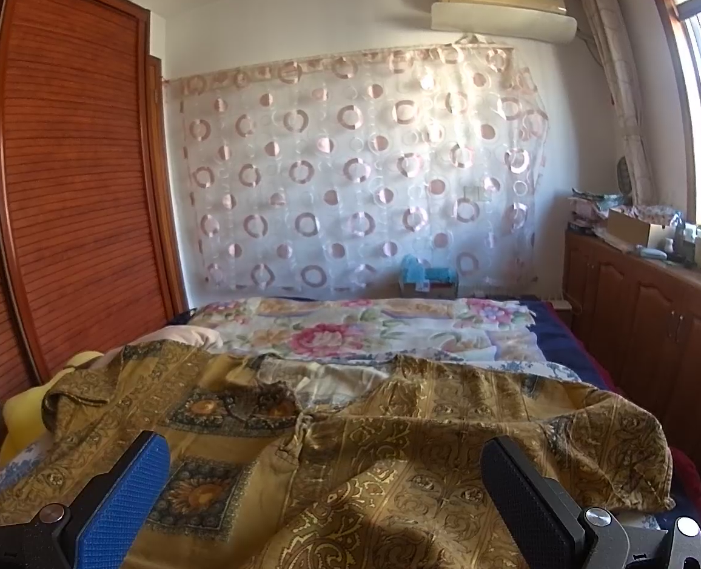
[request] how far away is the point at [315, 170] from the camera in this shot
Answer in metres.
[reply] roughly 2.121 metres
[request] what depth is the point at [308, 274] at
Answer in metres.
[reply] roughly 2.284 metres
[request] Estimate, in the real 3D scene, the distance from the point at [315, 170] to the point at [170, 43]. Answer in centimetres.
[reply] roughly 147.2 centimetres
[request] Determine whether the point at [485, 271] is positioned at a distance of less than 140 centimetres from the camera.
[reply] no
